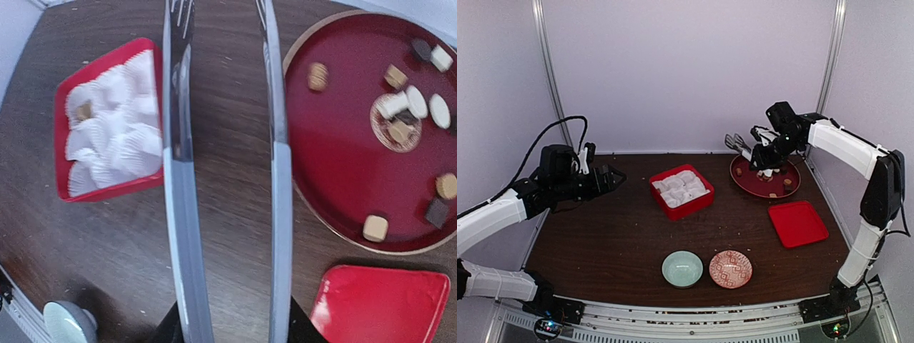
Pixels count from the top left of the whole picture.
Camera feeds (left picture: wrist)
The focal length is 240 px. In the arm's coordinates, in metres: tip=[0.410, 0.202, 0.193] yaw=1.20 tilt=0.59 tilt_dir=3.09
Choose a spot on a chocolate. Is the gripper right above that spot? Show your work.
Chocolate: at (436, 212)
Where the gripper would land: (235, 299)
Gap right in the picture ≈ 0.201 m
Gap up in the picture ≈ 0.017 m
Picture right, in the arm's axes = (cos(yaw), sin(yaw)) = (cos(1.20), sin(1.20)) = (0.362, 0.932)
Picture up, in the arm's axes = (-sin(yaw), cos(yaw)) = (-0.932, 0.362)
Move = gap right × picture right + gap up × picture up = 0.201 × (0.362, 0.932) + 0.017 × (-0.932, 0.362) = (0.057, 0.193) m
Goal = tip + move = (0.410, 0.202) + (0.057, 0.193) = (0.467, 0.395) m
Length of the move = √(0.057² + 0.193²) = 0.201 m
Lined up (within 0.02 m)? 0.201 ≥ 0.02, so no
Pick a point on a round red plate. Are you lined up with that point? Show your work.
Round red plate: at (335, 164)
Where the gripper would land: (235, 299)
Gap right in the picture ≈ 0.079 m
Gap up in the picture ≈ 0.081 m
Picture right, in the arm's axes = (cos(yaw), sin(yaw)) = (cos(1.20), sin(1.20)) = (0.362, 0.932)
Picture up, in the arm's axes = (-sin(yaw), cos(yaw)) = (-0.932, 0.362)
Move = gap right × picture right + gap up × picture up = 0.079 × (0.362, 0.932) + 0.081 × (-0.932, 0.362) = (-0.047, 0.103) m
Goal = tip + move = (0.410, 0.202) + (-0.047, 0.103) = (0.363, 0.305) m
Length of the move = √((-0.047)² + 0.103²) = 0.113 m
Lined up (within 0.02 m)? 0.113 ≥ 0.02, so no
